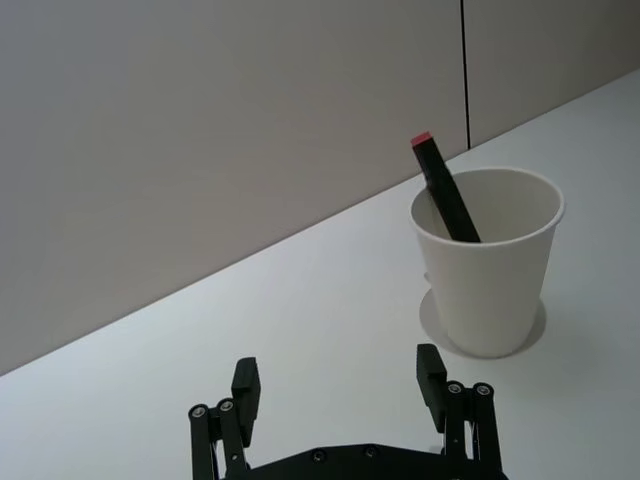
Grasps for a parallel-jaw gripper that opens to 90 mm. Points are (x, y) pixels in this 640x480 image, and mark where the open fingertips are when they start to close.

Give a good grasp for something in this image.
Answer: [[406, 188], [549, 172]]

